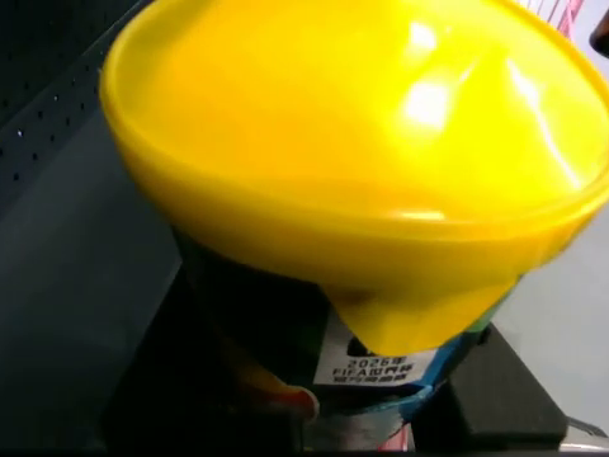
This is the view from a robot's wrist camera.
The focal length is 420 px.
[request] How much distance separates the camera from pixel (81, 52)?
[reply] 377 mm
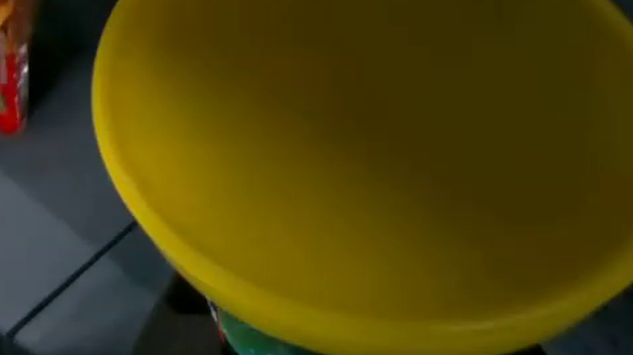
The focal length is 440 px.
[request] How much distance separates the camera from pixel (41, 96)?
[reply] 398 mm
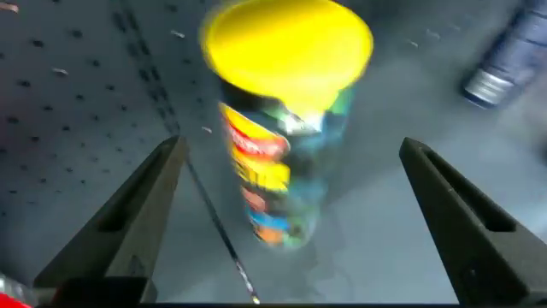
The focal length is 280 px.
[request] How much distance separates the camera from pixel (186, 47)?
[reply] 280 mm
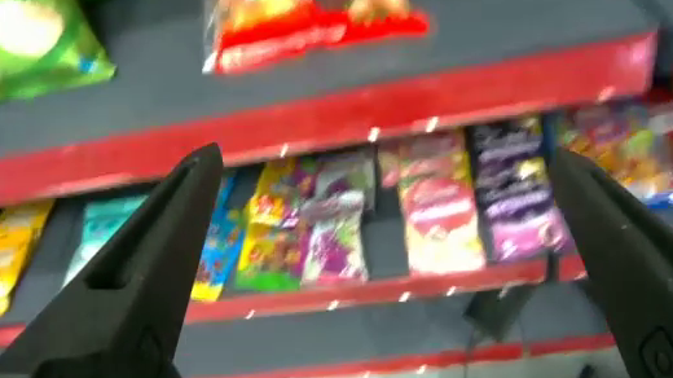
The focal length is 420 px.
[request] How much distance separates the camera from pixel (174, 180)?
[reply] 108 mm
